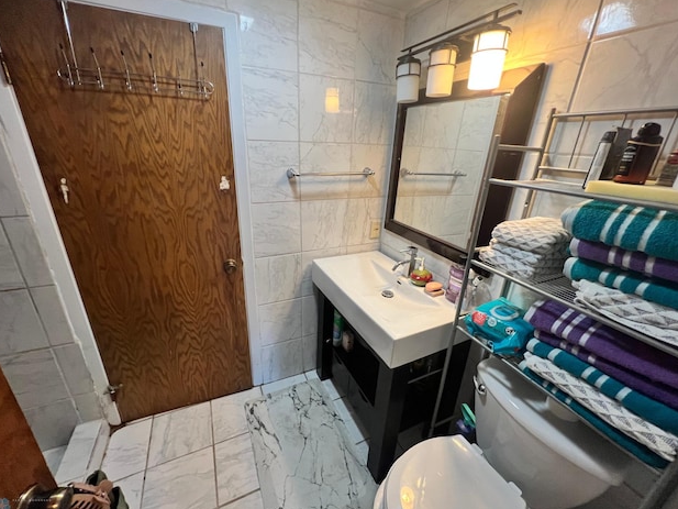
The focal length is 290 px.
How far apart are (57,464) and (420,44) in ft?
8.28

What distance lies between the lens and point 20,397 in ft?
4.30

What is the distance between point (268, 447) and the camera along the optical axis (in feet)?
4.96

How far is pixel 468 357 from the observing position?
52.5 inches

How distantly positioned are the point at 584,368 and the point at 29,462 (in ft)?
3.72

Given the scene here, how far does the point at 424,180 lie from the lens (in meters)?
1.48

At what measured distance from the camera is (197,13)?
1107 millimetres

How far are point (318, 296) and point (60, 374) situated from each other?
1.28m

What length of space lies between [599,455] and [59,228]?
197cm

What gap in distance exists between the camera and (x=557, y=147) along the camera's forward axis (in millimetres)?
931

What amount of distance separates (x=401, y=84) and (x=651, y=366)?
51.0 inches

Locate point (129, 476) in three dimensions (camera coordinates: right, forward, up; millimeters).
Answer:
(-995, 1372, -1051)

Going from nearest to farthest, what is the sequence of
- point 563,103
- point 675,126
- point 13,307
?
point 675,126, point 563,103, point 13,307

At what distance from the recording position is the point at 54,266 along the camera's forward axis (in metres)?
1.20

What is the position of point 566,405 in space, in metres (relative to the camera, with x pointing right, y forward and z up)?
(0.56, 0.72, -0.37)

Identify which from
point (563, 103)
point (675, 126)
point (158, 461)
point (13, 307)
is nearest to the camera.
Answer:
point (675, 126)

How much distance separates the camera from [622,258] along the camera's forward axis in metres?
0.61

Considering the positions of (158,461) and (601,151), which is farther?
(158,461)

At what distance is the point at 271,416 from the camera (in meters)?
1.68

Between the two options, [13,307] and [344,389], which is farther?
[344,389]

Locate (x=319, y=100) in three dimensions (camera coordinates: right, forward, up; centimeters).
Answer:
(-10, 140, 75)

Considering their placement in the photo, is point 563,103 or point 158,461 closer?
point 563,103

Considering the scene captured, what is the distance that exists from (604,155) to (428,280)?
2.75 ft
